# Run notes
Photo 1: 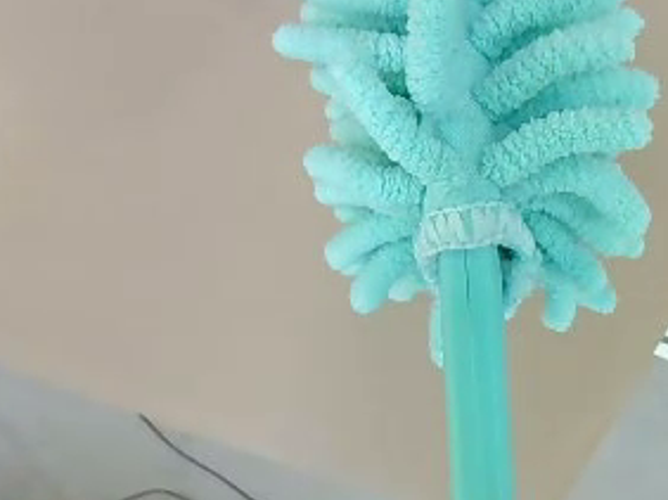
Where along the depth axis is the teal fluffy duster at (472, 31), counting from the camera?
0.133 m or so.

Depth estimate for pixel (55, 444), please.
1.752 m.

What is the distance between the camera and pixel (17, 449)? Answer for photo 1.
Around 1.783 m.

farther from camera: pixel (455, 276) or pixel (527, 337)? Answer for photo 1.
Looks like pixel (527, 337).

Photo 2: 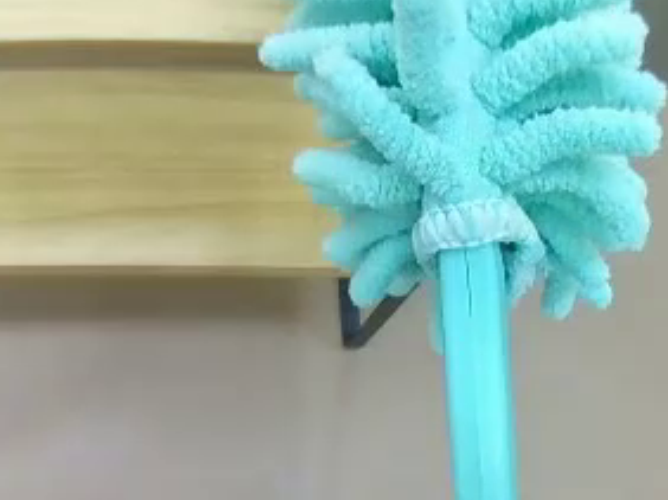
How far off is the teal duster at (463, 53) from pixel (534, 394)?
It's about 0.459 m.

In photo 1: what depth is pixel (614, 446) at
The depth is 1.514 m.

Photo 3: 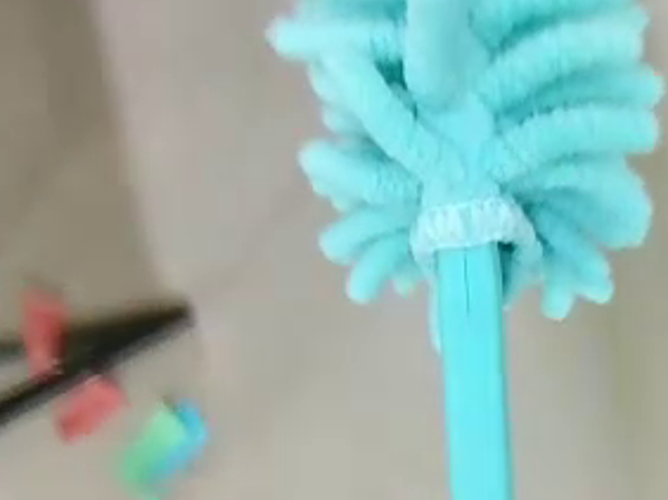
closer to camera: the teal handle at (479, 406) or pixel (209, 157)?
The teal handle at (479, 406) is nearer the lens.

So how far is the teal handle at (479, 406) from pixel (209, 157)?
Somewhere around 0.293 m.

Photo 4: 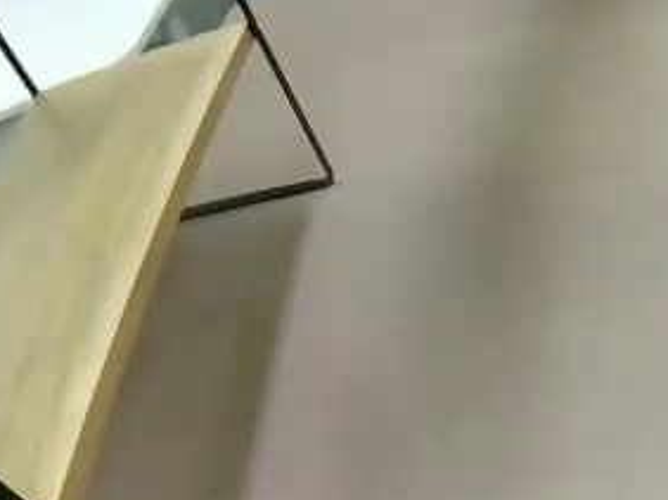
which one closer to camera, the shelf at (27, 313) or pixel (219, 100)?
Should be the shelf at (27, 313).

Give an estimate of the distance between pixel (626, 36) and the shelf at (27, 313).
About 0.542 m.

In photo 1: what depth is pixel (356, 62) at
The depth is 0.136 m.

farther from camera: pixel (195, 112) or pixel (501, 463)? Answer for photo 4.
The farther one is pixel (195, 112).

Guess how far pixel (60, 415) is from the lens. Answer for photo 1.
Approximately 1.714 m.

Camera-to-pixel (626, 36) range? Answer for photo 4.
Depth: 0.713 m.

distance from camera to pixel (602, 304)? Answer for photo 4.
The depth is 0.515 m.

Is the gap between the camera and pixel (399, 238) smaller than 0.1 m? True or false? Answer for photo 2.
False

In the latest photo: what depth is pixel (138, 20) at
1.187 m, roughly.

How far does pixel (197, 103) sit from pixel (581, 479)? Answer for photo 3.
Best guess: 0.244 m.

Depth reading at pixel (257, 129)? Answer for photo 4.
The camera is 0.822 m from pixel (257, 129).

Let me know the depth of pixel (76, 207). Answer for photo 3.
The depth is 0.427 m.

